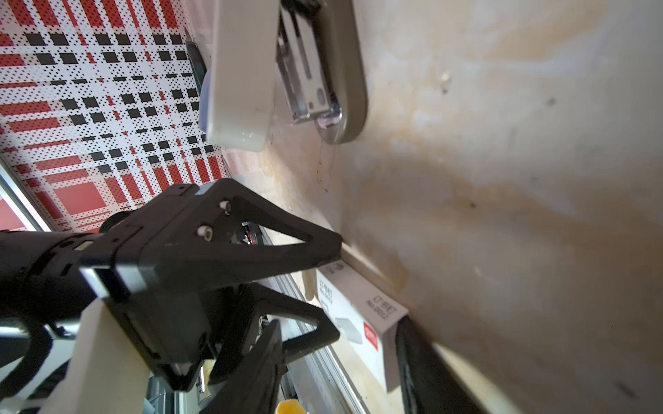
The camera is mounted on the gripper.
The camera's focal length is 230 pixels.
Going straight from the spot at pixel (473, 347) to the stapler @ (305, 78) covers 93mm.
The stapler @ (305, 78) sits 74mm from the camera.
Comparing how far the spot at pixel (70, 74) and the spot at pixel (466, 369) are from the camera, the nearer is the spot at pixel (466, 369).
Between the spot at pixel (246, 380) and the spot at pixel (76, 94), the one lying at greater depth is the spot at pixel (76, 94).
